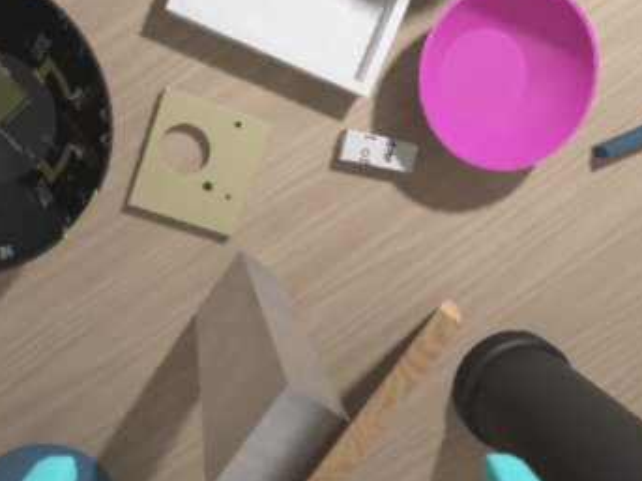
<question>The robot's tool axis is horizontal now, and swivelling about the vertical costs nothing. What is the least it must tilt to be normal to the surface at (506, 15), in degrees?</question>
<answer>46°</answer>
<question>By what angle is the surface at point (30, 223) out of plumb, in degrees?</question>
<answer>32°</answer>
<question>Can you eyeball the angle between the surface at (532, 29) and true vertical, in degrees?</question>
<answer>44°</answer>
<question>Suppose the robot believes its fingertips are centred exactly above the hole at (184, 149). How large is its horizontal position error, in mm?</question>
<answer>24mm</answer>
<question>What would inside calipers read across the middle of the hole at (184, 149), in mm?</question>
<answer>33mm</answer>
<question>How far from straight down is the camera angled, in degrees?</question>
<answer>18°</answer>
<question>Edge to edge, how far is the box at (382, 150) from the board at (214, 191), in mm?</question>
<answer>49mm</answer>
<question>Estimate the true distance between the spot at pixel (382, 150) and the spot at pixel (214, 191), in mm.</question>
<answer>115mm</answer>
